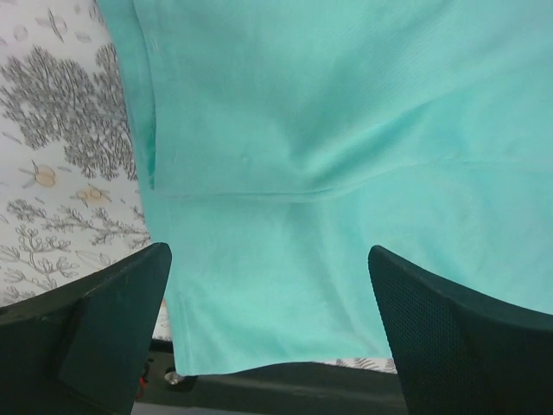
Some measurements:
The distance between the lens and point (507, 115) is 7.9 inches.
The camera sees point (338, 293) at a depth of 11.1 inches.
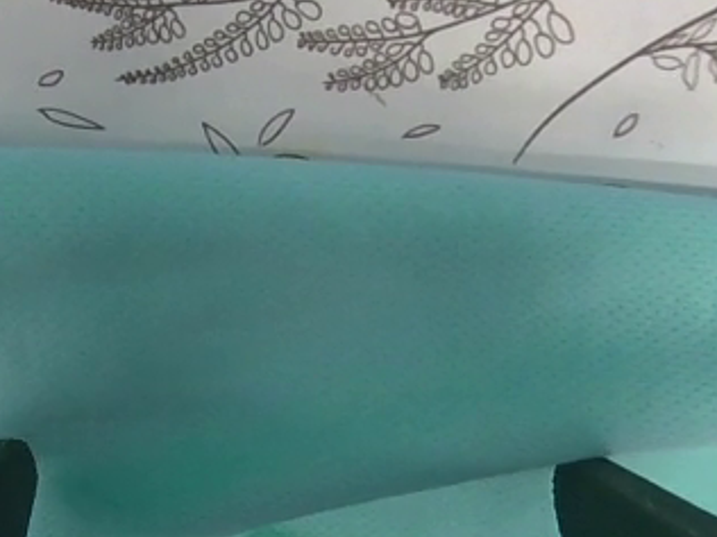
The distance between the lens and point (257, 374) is 5.4 inches.
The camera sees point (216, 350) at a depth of 5.4 inches.
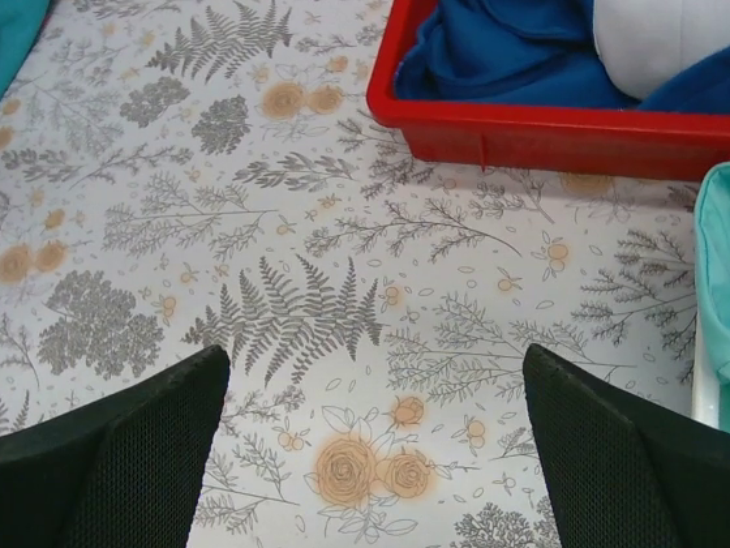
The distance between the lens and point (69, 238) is 18.3 inches.
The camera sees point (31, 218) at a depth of 19.2 inches.
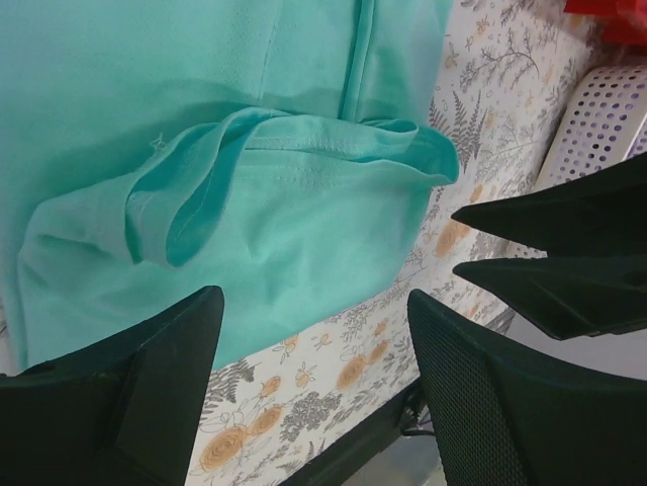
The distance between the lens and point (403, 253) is 11.0 inches.
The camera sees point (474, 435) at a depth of 3.3 inches.
